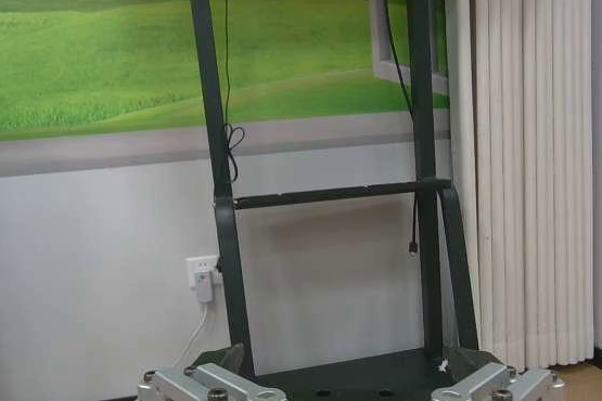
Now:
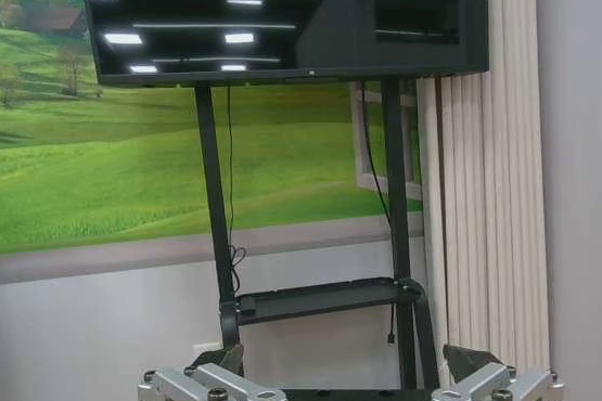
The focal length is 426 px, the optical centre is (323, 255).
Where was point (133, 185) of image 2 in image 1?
[115, 66]
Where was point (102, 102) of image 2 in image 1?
out of view
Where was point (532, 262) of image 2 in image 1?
[576, 162]
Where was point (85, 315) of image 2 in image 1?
[61, 220]
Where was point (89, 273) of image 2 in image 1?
[65, 170]
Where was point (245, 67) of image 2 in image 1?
out of view
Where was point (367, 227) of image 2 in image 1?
[386, 124]
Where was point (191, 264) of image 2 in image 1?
[183, 163]
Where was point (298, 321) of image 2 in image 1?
[306, 233]
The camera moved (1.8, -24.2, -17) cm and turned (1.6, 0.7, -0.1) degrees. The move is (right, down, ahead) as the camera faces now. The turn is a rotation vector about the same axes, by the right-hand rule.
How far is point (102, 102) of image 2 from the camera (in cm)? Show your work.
Same point in image 1: out of view, so can't triangulate
Estimated depth ≈ 118.3 cm
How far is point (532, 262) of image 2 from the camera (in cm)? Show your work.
Same point in image 1: (576, 162)
Lens distortion: small
Corrected for the turn = (576, 162) rotated by (-1.6, -0.7, 0.1) degrees = (568, 175)
Disparity in y = 175 - 262 = -87 px
Pixels from centre = 175 - 255 = -80 px
Depth = (focal length · move down - pixels from centre · move ahead) / disparity = (426 · (-24.2) - (-80) · (-17)) / (-87) = (-10309.2 - 1360) / (-87) = -11669.2 / (-87) = 134.1 cm
